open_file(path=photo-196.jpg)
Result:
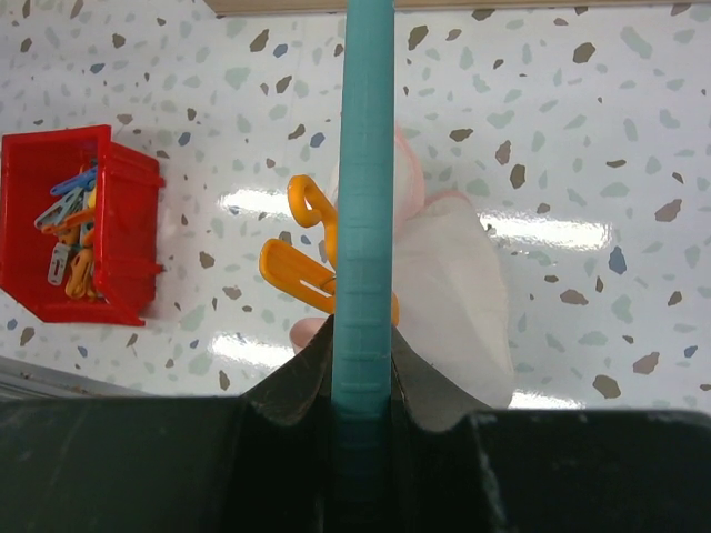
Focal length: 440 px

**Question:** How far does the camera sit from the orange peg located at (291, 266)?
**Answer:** 5.3 in

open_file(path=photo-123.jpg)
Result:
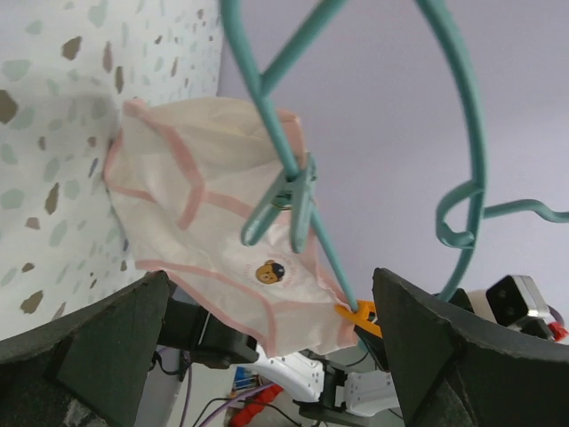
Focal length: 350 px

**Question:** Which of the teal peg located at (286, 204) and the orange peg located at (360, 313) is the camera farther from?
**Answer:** the orange peg

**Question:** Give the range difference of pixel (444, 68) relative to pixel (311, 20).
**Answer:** 16.4 in

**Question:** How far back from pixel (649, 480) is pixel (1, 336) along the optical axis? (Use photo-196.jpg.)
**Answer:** 18.4 in

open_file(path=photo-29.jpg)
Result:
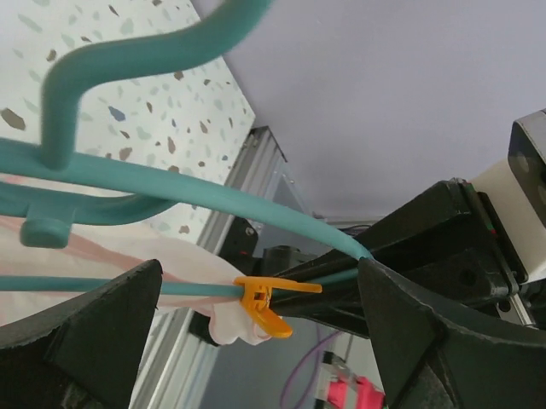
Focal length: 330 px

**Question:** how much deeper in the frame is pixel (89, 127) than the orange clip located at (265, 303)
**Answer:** 6.0 in

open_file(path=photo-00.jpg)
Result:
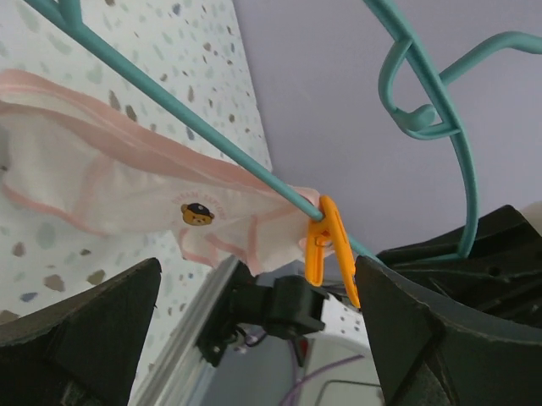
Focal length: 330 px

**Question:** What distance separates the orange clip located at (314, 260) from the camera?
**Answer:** 7.8 in

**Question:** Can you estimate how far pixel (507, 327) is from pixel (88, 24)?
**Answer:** 14.6 in

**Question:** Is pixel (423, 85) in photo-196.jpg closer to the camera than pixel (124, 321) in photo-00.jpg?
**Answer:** no

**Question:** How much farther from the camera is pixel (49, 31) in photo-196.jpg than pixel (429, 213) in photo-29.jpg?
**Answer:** 12.7 in

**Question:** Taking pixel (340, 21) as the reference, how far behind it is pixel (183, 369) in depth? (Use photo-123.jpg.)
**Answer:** 13.1 in

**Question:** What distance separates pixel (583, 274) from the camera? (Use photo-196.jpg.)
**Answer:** 13.8 in

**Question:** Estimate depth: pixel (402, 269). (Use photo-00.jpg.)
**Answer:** 9.7 in

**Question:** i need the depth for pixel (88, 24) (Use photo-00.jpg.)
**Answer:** 11.7 in

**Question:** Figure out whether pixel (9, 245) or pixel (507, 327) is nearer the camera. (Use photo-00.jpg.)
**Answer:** pixel (507, 327)

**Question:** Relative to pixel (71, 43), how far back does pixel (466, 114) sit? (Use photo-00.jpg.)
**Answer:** 10.2 in

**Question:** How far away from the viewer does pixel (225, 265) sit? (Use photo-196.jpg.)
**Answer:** 16.9 in

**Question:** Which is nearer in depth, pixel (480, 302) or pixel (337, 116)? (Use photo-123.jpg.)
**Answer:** pixel (480, 302)

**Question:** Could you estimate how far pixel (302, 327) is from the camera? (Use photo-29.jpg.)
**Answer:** 29.4 in

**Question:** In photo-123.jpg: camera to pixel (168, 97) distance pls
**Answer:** 14.6 in

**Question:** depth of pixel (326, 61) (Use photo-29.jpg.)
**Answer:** 20.2 in

